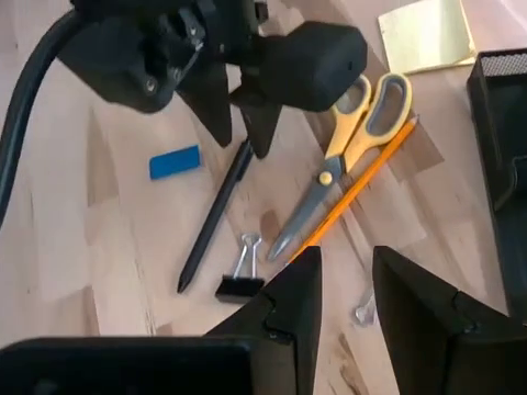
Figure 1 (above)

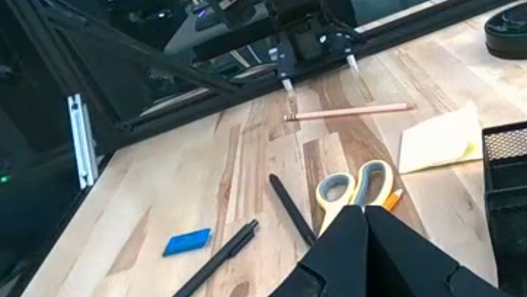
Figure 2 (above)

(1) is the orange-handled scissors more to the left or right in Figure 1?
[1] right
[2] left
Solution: 1
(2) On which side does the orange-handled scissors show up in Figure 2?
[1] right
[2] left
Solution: 1
